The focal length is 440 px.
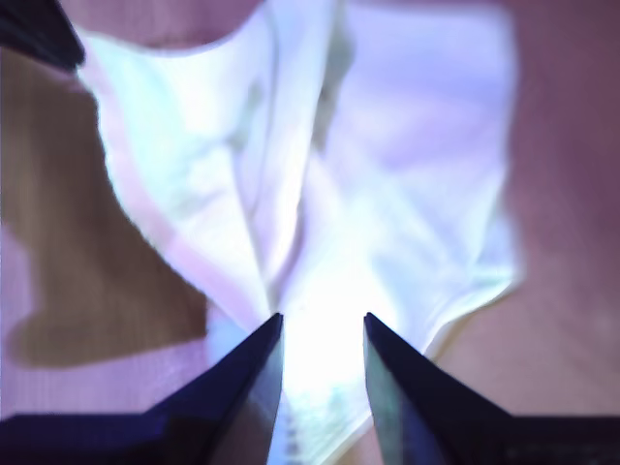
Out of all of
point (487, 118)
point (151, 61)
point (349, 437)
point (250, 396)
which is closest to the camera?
point (250, 396)

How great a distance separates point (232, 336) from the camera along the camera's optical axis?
20.4 centimetres

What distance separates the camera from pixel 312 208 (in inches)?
8.42

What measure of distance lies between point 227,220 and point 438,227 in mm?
101

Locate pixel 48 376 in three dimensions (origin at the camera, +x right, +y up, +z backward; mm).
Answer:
(-118, -62, -194)

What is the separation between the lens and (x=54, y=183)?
0.24m

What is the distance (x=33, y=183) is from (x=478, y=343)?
0.24 meters

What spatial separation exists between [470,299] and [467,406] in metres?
0.13

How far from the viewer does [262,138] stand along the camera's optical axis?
8.86 inches

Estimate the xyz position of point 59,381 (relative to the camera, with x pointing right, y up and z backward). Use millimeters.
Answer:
(-113, -64, -193)

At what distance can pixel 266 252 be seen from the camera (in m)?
0.21

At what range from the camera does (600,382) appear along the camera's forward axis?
199 mm

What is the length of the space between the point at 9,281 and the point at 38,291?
0.02 meters

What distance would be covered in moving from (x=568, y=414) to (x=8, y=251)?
10.80 inches

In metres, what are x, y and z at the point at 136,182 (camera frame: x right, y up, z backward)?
(-0.094, 0.027, -0.229)

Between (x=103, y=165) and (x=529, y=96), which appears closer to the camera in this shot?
(x=103, y=165)

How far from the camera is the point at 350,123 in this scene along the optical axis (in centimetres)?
24.5

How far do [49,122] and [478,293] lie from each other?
0.25m

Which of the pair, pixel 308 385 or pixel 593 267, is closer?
pixel 308 385

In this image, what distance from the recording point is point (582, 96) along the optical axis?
0.944ft

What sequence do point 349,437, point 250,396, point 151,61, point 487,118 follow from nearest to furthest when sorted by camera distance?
point 250,396, point 349,437, point 487,118, point 151,61

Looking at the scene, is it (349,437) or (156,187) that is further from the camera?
(156,187)

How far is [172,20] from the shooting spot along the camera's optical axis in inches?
11.71
